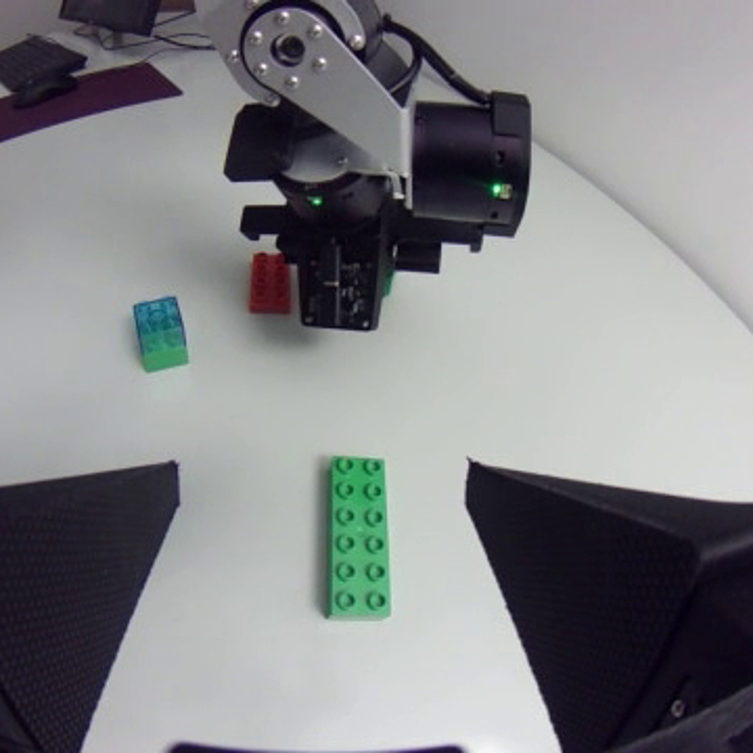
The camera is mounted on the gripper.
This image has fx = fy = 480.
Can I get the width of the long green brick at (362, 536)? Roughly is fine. 3 centimetres
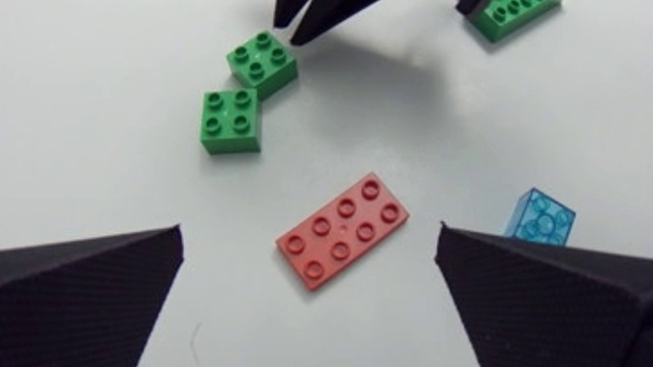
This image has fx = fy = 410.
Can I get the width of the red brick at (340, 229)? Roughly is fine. 3 centimetres
